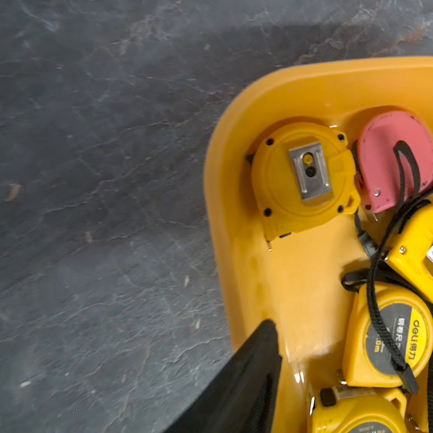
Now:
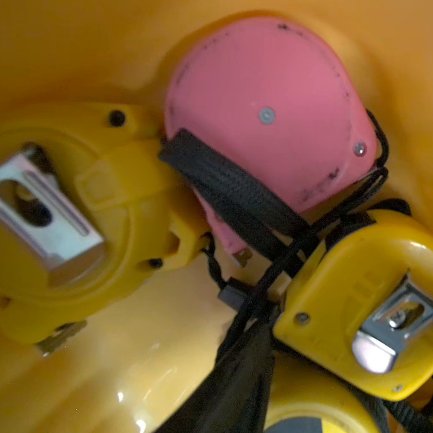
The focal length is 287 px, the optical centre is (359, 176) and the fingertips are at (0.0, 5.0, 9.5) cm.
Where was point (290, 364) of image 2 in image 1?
[388, 279]
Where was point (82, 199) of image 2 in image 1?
[329, 169]
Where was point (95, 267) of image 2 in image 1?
[325, 203]
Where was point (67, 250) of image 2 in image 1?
[317, 191]
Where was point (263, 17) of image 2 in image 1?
[405, 111]
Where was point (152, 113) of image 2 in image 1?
[347, 139]
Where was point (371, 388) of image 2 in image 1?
[429, 293]
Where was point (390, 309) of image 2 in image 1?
out of view
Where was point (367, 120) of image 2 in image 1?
out of view
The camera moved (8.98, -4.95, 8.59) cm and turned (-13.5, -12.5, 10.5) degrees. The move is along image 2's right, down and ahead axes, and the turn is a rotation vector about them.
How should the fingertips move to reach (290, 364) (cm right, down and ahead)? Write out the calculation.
Same point in image 1: (388, 279)
Lens distortion: small
Corrected for the turn = (388, 279) rotated by (13.5, 12.5, -10.5) degrees = (463, 198)
Disparity in x = 463 - 290 = 173 px
Pixels from centre = 463 - 359 = 104 px
Depth = (focal length * move right - pixels from centre * move ahead) / disparity = (287 * 8.98 - 104 * 8.59) / 173 = (2577.26 - 893.36) / 173 = 1683.9 / 173 = 9.7 cm
Right of the camera ~ -2.4 cm
Down from the camera ~ 6.0 cm
From the fingertips = (right, down, depth) - fingertips = (-2.4, 6.0, 9.7) - (0.0, 5.0, 9.5) = (-2.4, 1.0, 0.2) cm
Between the fingers? maybe
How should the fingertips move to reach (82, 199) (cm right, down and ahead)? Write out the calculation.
Same point in image 1: (329, 169)
Lens distortion: small
Corrected for the turn = (329, 169) rotated by (13.5, 12.5, -10.5) degrees = (385, 100)
Disparity in x = 385 - 82 = 303 px
Pixels from centre = 385 - 359 = 26 px
Depth = (focal length * move right - pixels from centre * move ahead) / disparity = (287 * 8.98 - 26 * 8.59) / 303 = (2577.26 - 223.34) / 303 = 2353.92 / 303 = 7.8 cm
Right of the camera = (x - centre x) * depth / focal length = (82 - 359) * 7.8 / 287 = -7.5 cm
Down from the camera = (y - centre y) * depth / focal length = (199 - 176) * 7.8 / 287 = 0.6 cm
From the fingertips = (right, down, depth) - fingertips = (-7.5, 0.6, 7.8) - (0.0, 5.0, 9.5) = (-7.5, -4.4, -1.7) cm
Between the fingers? no
